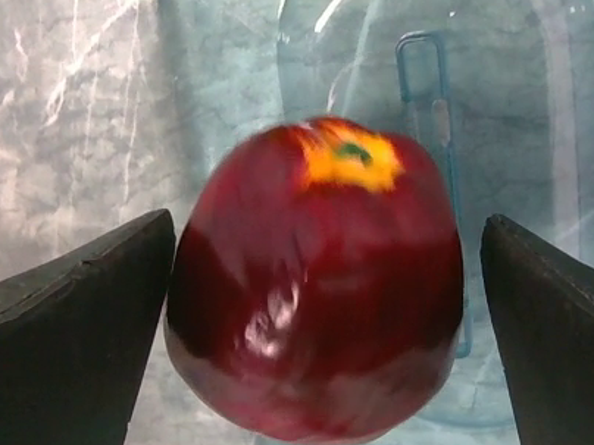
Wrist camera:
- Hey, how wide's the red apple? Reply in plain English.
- Approximately 6.5 cm.
